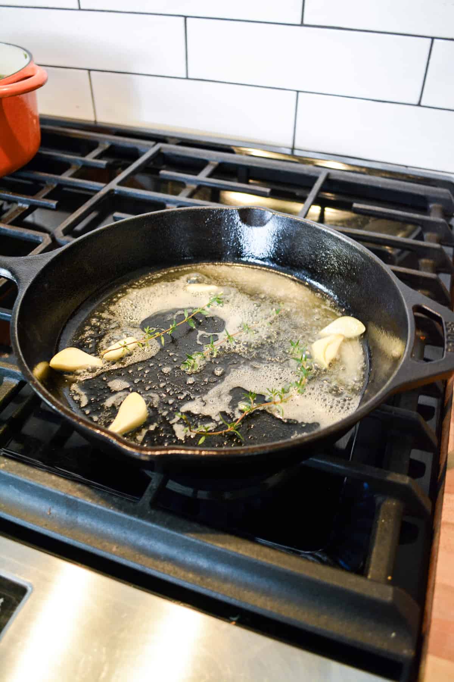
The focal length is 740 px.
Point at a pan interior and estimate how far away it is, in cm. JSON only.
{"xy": [197, 247], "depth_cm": 70.6}
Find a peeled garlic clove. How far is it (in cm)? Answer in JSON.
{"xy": [73, 360], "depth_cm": 58.0}
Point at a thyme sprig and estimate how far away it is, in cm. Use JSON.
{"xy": [251, 398], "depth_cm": 54.8}
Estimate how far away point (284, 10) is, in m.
0.741
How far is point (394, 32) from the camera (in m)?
0.716
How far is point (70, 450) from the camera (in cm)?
54.5
